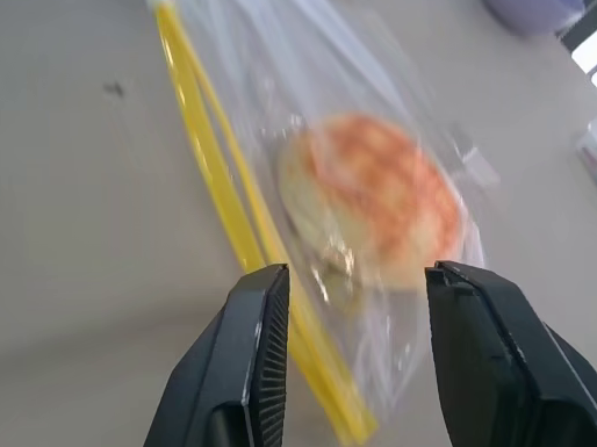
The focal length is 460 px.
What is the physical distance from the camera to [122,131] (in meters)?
0.196

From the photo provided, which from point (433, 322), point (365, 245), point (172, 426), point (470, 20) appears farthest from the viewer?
point (470, 20)

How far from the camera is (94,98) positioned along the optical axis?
0.653 feet

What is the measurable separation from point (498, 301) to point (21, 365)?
0.429 feet

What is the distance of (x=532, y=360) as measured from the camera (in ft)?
0.196

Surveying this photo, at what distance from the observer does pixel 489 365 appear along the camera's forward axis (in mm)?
62

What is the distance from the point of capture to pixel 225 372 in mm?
64

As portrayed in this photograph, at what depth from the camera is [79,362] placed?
14.0 cm

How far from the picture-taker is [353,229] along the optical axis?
0.196m

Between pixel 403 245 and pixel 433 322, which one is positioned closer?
pixel 433 322

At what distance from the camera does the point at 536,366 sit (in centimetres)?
5.9

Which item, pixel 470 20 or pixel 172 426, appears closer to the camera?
pixel 172 426

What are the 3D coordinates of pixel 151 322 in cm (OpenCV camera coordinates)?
(-5.0, 3.4, 15.7)

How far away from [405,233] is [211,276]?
0.278ft

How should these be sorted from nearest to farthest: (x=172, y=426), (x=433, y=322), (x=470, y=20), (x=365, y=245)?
(x=172, y=426) → (x=433, y=322) → (x=365, y=245) → (x=470, y=20)

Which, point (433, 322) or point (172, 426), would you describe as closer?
point (172, 426)

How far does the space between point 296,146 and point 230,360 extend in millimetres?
156

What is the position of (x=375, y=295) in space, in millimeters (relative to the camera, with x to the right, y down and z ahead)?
(34, 32, 199)

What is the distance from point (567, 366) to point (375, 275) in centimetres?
13.7

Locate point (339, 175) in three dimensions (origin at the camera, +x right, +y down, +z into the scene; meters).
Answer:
(0.019, -0.021, 0.203)

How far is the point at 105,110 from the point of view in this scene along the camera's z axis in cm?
19.8

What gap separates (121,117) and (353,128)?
104 mm
